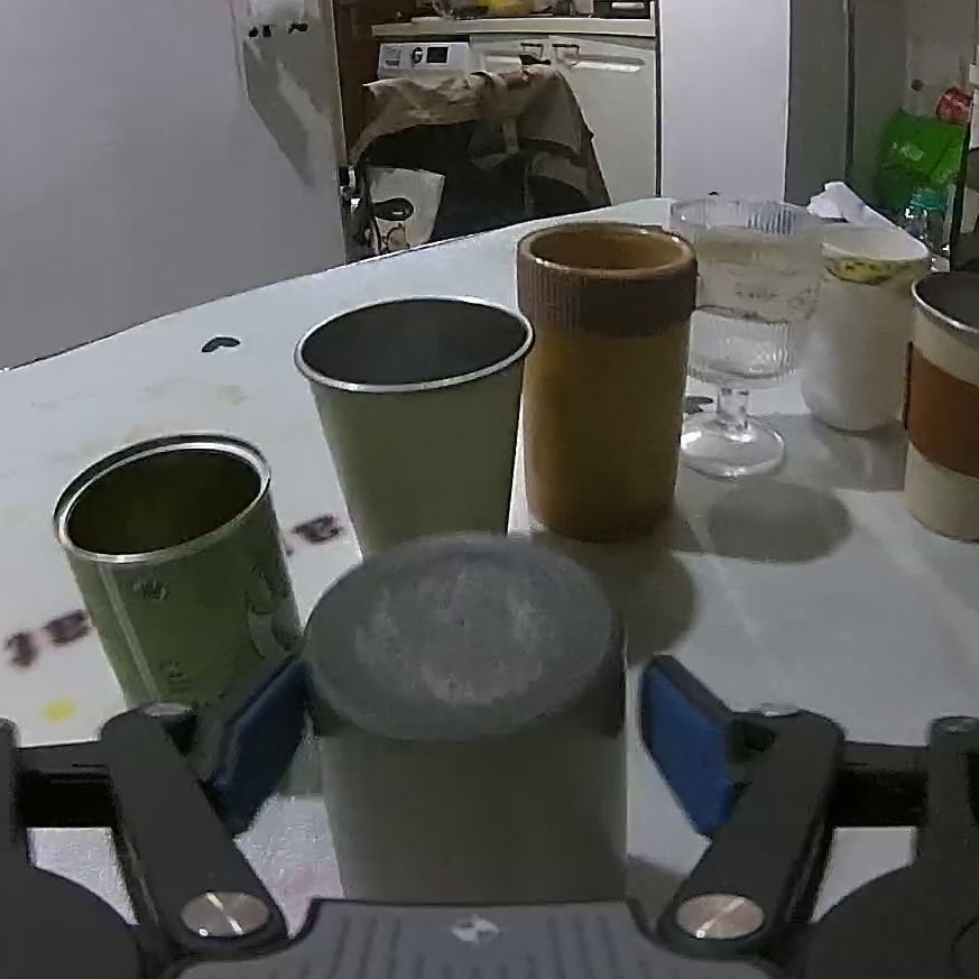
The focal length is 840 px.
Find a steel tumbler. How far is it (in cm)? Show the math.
Pixel: (414, 421)
Edge pixels: (325, 435), (520, 404)
Size in pixels = sqrt((520 - 325)^2 + (435 - 404)^2) = 197 px
Actual size ≈ 6.9 cm
Distance = focal length * actual size / size in pixels = 840 * 6.9 / 197 = 29.4 cm
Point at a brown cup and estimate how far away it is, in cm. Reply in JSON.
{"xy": [605, 376], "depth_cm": 32.6}
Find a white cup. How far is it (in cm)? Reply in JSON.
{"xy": [861, 320], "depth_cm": 39.3}
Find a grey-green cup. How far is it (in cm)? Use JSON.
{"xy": [470, 733], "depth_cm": 11.1}
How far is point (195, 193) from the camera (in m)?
1.189
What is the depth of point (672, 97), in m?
2.002
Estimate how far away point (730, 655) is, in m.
0.302
